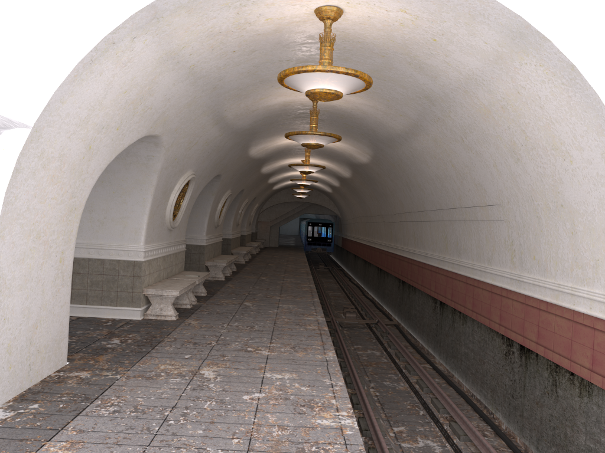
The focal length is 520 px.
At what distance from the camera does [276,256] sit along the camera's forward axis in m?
25.8

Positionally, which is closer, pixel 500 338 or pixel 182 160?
pixel 500 338

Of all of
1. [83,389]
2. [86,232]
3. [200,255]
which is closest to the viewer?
[83,389]

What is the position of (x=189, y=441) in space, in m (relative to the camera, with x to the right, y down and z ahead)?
(-0.88, 1.68, 4.09)

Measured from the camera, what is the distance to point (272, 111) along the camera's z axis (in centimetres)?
1014

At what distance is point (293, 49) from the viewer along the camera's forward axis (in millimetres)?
6734

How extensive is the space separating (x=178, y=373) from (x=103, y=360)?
104 centimetres

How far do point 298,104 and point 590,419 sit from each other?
690 centimetres

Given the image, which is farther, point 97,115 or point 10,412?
point 97,115

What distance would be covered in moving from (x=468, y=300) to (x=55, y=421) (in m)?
6.94

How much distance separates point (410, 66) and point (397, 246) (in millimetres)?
9474

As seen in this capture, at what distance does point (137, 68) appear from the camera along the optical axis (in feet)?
17.2

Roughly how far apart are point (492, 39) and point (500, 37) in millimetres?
122

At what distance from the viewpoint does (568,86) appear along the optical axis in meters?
4.65

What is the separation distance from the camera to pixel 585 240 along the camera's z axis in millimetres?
5471

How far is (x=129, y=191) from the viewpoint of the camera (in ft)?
28.0

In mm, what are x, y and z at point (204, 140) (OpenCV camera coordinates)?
(-1766, -1554, 9405)

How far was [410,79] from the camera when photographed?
705cm

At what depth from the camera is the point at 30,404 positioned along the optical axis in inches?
184

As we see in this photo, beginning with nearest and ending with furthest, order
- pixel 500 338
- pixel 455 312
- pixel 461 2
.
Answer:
pixel 461 2
pixel 500 338
pixel 455 312

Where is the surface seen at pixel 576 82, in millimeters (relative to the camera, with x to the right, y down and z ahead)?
(2369, -1242, 4522)

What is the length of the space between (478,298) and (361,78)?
194 inches

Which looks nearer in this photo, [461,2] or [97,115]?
[461,2]
